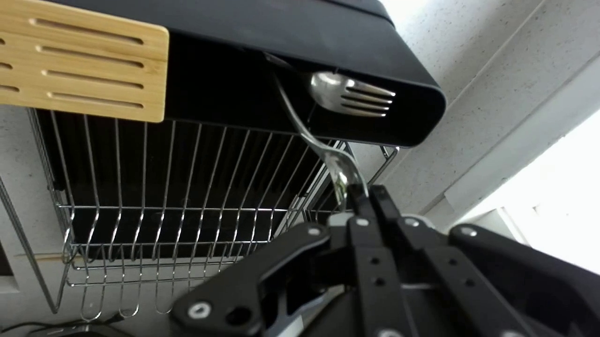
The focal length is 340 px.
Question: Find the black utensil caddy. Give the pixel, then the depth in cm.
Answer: (300, 28), 22.7 centimeters

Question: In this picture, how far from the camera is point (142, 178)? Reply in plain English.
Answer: Point (142, 178) sits about 39.2 centimeters away.

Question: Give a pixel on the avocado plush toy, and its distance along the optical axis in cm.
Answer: This photo doesn't show any avocado plush toy.

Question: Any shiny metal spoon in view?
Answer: yes

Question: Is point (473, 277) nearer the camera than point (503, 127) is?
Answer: yes

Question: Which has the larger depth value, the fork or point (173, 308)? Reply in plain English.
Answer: The fork is further.

